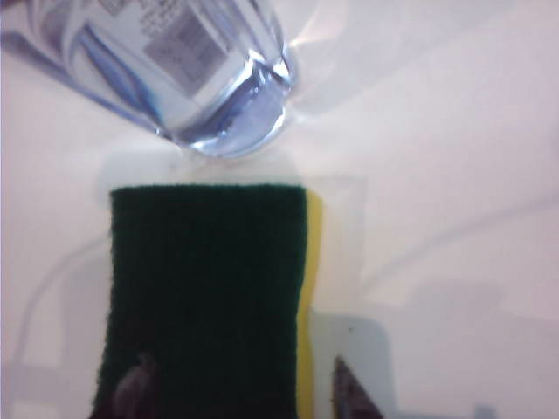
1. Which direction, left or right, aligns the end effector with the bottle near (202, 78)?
left
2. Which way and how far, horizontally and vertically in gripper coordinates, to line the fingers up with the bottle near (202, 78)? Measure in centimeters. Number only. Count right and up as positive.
(-2, 5)
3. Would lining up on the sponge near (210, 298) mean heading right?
no
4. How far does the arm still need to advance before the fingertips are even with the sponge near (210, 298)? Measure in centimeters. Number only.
4
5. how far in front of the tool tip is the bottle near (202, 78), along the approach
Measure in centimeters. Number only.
5
